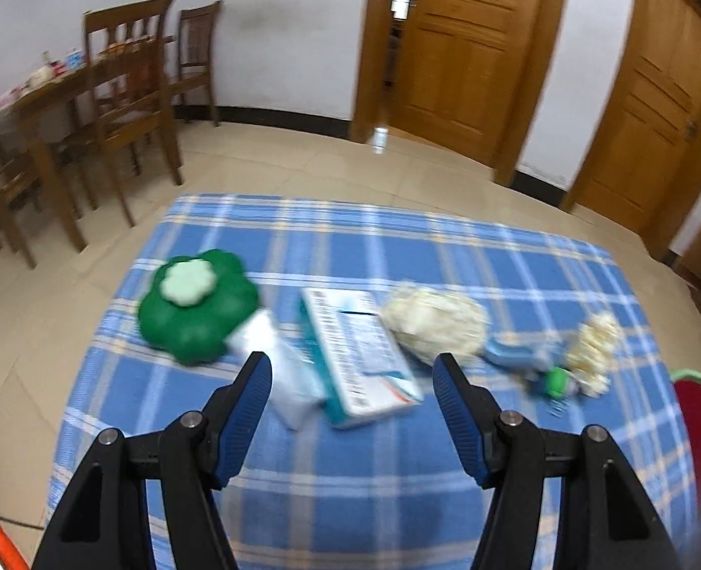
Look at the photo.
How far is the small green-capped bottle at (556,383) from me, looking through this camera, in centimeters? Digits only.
17.7
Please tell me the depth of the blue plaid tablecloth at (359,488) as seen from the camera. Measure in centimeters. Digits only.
14.6
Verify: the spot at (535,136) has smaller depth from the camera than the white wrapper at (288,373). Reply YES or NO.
NO.
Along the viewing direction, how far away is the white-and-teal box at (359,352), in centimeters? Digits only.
17.5
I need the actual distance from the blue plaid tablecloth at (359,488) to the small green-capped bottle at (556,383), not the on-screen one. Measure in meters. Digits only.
0.150
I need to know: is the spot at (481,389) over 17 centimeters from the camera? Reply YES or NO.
NO.
